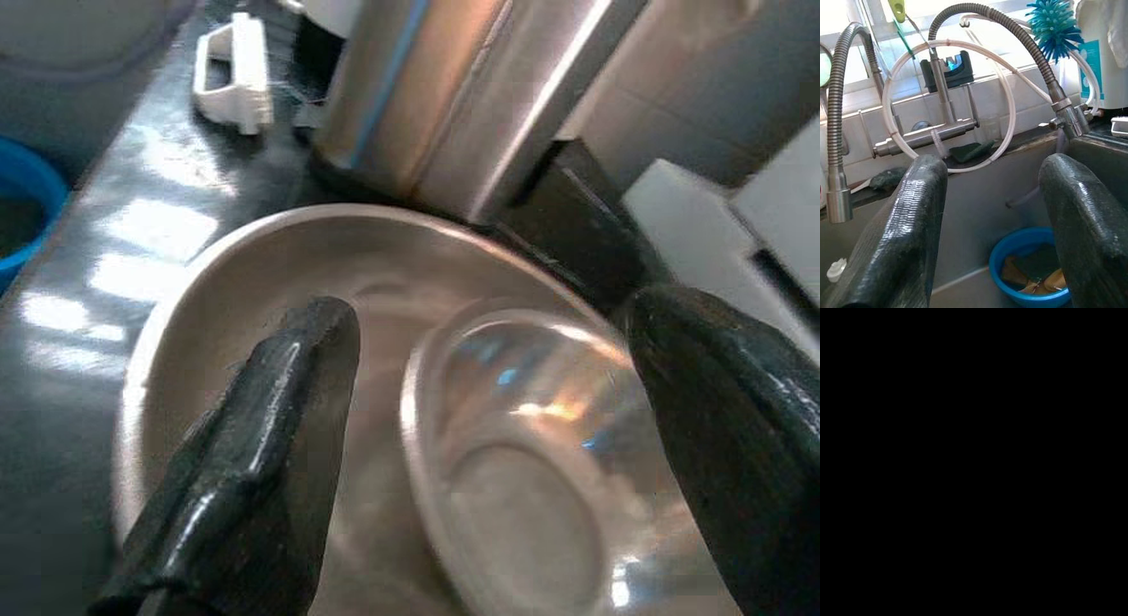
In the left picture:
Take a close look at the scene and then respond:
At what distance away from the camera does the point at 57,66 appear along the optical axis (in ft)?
1.252

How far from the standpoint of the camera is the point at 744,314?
78 millimetres

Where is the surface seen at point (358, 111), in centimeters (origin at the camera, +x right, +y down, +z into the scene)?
(-2.3, -8.6, 23.3)

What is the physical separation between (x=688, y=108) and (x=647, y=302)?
0.528 m

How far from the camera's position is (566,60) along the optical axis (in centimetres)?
21.3

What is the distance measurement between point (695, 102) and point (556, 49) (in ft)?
1.289

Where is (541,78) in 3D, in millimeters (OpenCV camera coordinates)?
(57, -94, 217)

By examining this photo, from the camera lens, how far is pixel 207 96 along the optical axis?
0.241 meters

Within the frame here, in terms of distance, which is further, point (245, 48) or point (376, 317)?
point (245, 48)

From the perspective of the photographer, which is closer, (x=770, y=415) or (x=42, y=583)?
(x=770, y=415)

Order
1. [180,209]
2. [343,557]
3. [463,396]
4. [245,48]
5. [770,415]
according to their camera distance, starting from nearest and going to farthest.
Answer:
[770,415], [343,557], [463,396], [180,209], [245,48]

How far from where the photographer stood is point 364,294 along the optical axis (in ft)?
0.656

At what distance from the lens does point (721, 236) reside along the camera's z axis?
1.315 feet

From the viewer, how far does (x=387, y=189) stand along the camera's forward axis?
0.250 metres

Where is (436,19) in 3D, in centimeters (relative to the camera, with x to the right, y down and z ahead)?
(1.1, -11.2, 20.4)

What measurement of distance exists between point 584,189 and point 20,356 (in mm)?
408

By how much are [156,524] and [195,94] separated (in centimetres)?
24.4

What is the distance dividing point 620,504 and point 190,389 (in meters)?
0.145

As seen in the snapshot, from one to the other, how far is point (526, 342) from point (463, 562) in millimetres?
85

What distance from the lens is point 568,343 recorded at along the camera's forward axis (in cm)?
19.3

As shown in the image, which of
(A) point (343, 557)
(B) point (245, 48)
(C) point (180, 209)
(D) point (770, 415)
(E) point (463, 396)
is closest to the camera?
(D) point (770, 415)

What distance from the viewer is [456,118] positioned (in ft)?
0.744
